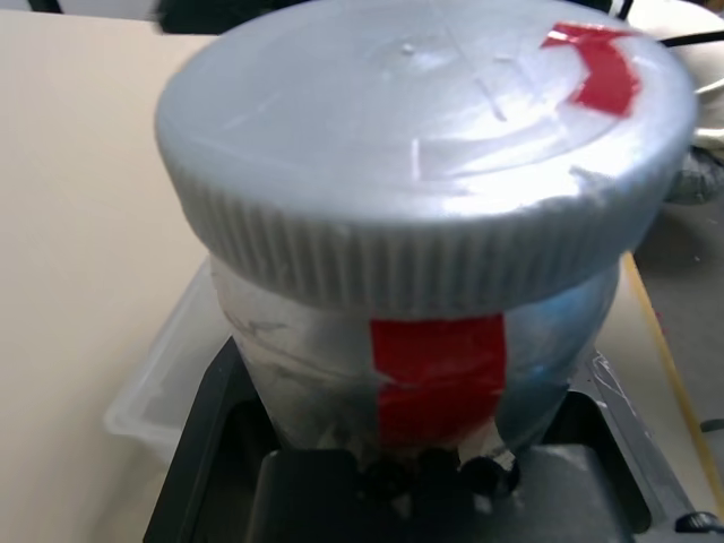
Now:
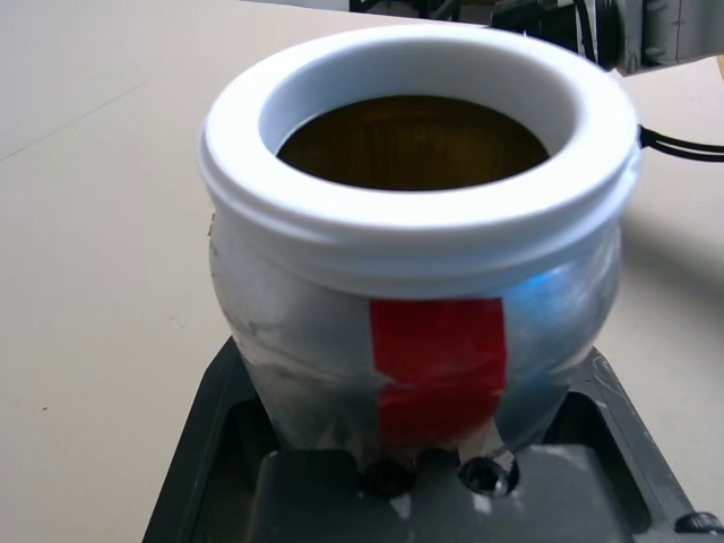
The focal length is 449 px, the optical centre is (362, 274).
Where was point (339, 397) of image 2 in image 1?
on the gripper
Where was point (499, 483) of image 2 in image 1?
on the gripper
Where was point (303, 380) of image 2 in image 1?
on the gripper
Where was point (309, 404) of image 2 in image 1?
on the gripper
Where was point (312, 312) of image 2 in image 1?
moved
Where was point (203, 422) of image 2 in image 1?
on the gripper
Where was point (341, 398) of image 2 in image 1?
on the gripper
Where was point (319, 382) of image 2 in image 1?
on the gripper
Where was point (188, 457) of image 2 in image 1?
on the gripper
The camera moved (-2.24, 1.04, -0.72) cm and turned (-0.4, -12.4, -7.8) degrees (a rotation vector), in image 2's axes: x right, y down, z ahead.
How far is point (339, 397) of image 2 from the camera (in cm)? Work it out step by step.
In image 1: it moves with the camera, so can't triangulate
Depth by eye ≈ 6.1 cm
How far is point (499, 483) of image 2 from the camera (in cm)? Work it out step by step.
In image 1: it moves with the camera, so can't triangulate
Depth by eye ≈ 5.8 cm
